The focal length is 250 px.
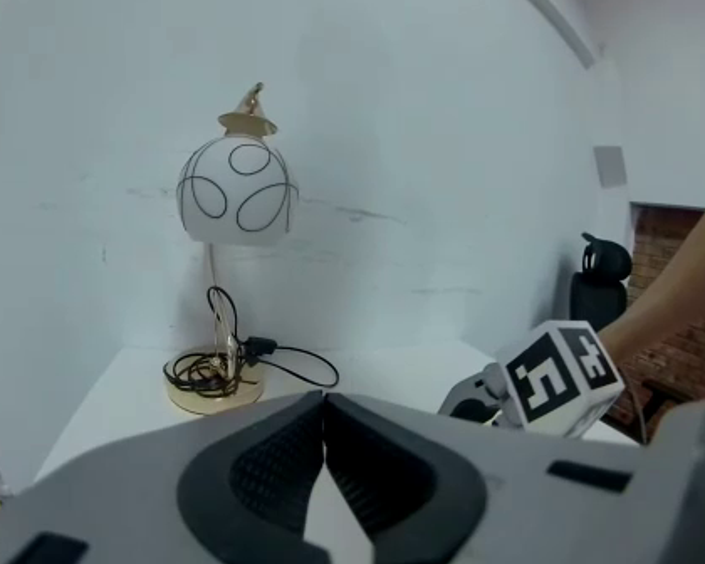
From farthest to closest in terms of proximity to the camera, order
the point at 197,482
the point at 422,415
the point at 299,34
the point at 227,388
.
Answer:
the point at 299,34 > the point at 227,388 > the point at 422,415 > the point at 197,482

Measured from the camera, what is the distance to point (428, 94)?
0.494 m

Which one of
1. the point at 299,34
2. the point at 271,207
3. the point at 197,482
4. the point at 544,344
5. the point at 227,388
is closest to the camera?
the point at 197,482

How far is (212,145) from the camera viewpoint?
20.0cm

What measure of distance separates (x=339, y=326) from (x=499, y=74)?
853 mm

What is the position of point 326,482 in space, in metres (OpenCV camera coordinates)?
(-0.023, 0.217, 0.234)

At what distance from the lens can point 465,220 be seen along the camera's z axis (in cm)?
61.5

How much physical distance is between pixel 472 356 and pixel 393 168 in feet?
1.602

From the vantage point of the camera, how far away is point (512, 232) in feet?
2.336

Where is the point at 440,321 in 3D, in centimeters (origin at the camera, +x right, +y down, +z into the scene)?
(23.1, 10.4, 65.3)

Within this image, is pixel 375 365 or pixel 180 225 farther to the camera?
pixel 375 365

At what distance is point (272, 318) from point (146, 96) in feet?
1.524

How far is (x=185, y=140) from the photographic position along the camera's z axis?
33.0cm

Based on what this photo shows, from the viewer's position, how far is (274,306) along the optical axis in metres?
0.464

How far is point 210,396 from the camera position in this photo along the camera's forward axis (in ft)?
0.959

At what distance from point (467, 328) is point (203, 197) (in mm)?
725

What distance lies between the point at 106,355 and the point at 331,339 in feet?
1.496

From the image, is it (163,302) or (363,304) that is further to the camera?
(363,304)

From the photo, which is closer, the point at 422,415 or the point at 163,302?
the point at 422,415

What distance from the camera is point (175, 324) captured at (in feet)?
1.292

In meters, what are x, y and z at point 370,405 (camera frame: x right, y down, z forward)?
(0.008, 0.049, 0.096)

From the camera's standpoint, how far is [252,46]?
1.077ft

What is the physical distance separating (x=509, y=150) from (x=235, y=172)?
777 millimetres
